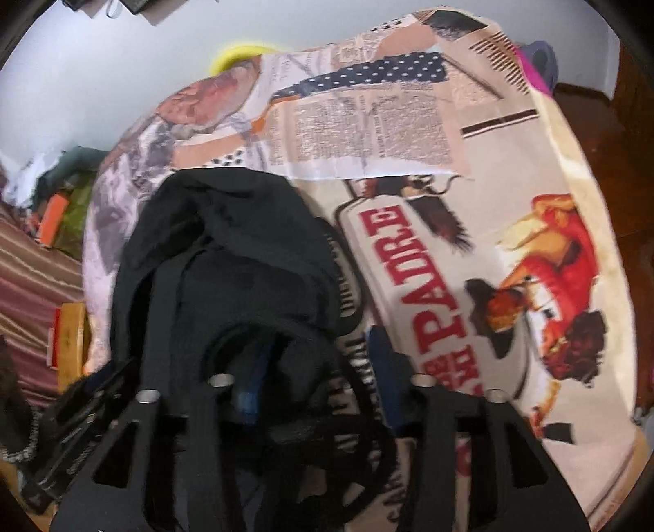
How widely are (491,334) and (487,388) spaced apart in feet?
0.119

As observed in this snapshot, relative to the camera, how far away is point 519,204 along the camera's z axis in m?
0.170

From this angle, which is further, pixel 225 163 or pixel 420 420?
pixel 225 163

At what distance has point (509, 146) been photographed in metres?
0.182

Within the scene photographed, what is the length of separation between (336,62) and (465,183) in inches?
7.40

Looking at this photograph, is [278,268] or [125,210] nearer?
[278,268]

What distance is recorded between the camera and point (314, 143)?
225 millimetres

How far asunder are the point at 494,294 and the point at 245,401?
0.563 ft

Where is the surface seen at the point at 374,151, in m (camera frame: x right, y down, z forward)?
(0.054, -0.116, 0.220)

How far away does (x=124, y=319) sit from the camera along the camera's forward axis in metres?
0.148

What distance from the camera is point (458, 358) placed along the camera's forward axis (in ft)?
0.428

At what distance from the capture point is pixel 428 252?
0.175 m

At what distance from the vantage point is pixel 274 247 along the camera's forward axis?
0.152m

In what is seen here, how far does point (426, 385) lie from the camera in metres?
0.074

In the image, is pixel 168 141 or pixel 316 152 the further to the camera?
pixel 168 141

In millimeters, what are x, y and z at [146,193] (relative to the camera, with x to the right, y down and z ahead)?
(-232, -105, 269)

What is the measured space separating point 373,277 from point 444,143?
0.535 ft
